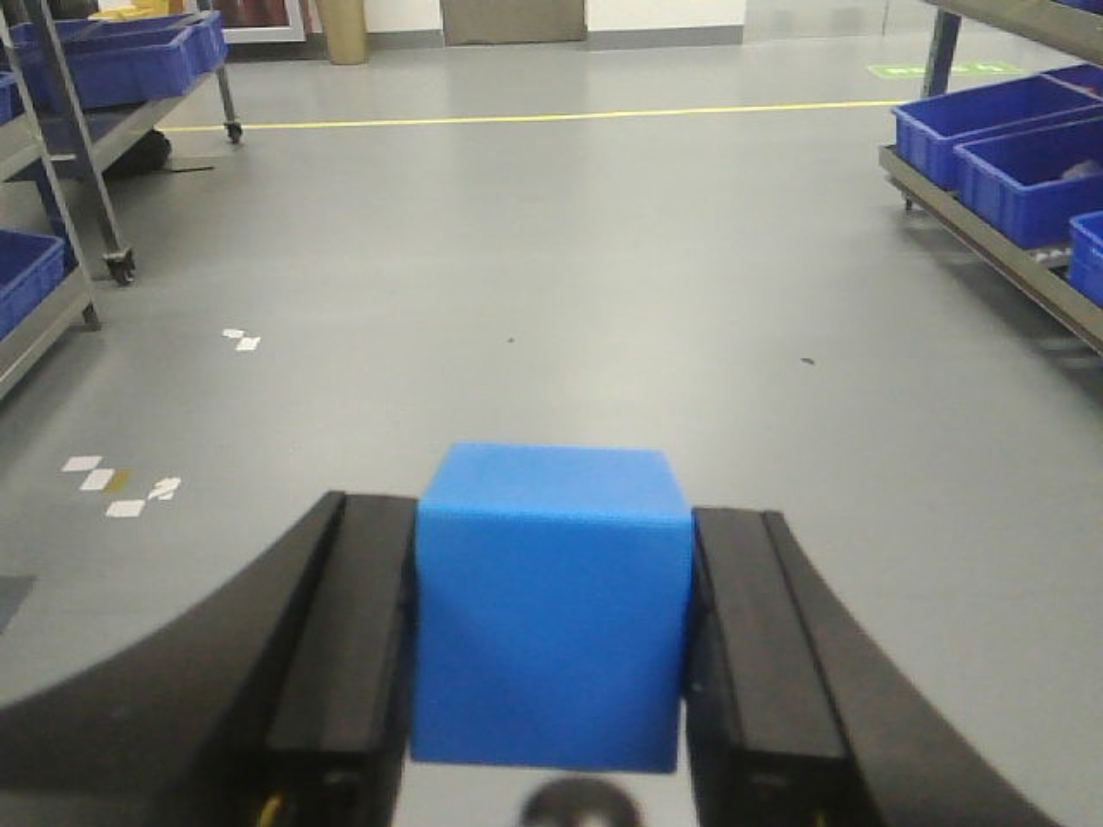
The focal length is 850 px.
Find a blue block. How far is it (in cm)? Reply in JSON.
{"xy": [557, 550], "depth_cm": 10.1}
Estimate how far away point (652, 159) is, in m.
3.249
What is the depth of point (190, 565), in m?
1.504
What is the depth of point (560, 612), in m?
0.104
